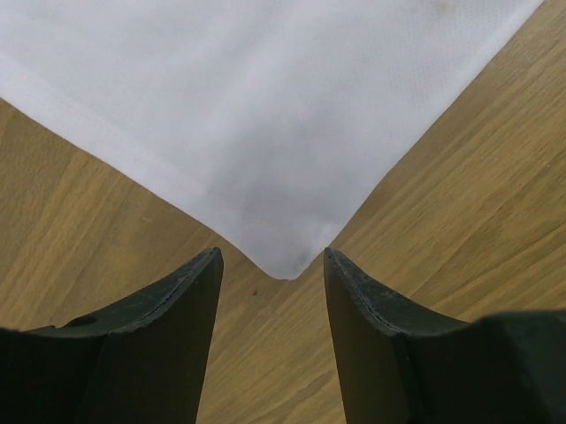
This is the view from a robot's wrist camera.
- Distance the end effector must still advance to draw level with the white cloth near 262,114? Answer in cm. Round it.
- 5 centimetres
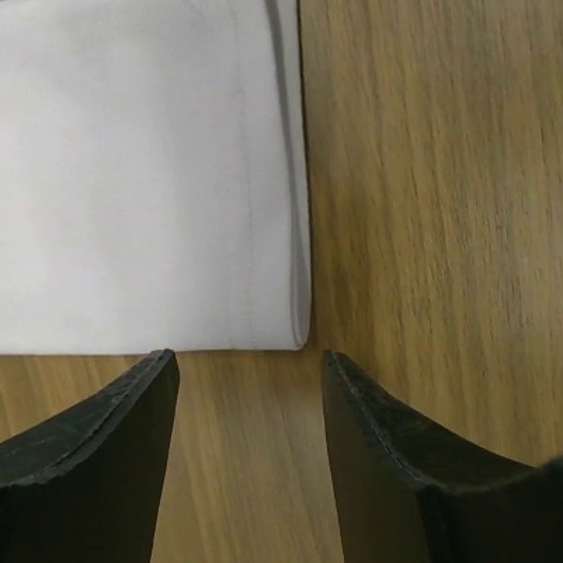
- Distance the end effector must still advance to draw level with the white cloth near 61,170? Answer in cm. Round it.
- 6 centimetres
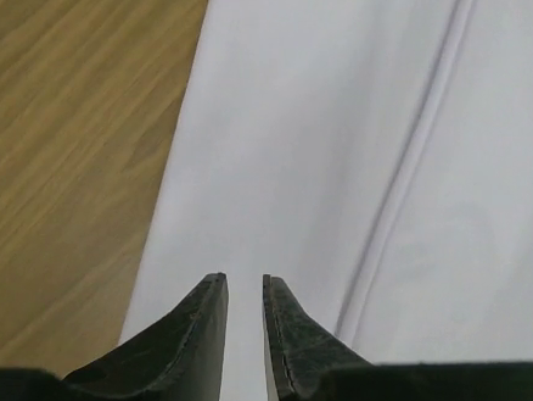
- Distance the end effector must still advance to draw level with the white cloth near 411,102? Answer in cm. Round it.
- 12 centimetres
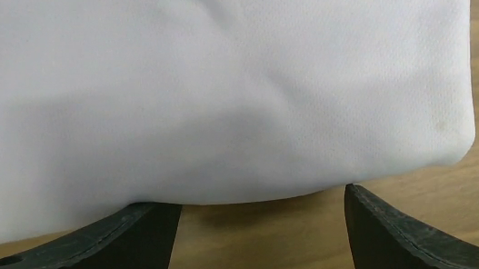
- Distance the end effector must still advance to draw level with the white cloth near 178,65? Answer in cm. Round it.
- 2 centimetres
